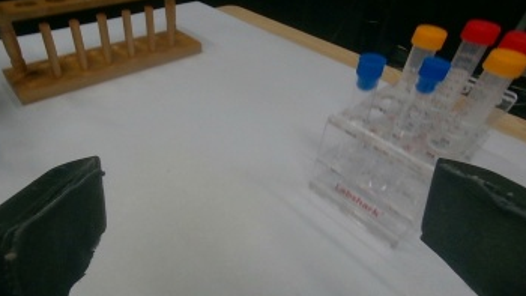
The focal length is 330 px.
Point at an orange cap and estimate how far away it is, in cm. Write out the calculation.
Location: (427, 39)
Edge pixels: (425, 49), (432, 26)
Span in the image = √((432 - 425)² + (49 - 26)²) = 24 px
Actual span ≈ 1.7 cm
Distance from the camera = focal length × actual span / span in the image = 330 × 1.7 / 24 = 23.4 cm
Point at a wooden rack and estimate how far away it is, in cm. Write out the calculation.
Location: (41, 78)
Edge pixels: (7, 53), (175, 10)
Span in the image = √((175 - 7)² + (53 - 10)²) = 173 px
Actual span ≈ 20.4 cm
Distance from the camera = focal length × actual span / span in the image = 330 × 20.4 / 173 = 38.9 cm
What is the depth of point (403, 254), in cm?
23.0
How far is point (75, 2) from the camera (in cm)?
35.8
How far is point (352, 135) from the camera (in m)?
0.223
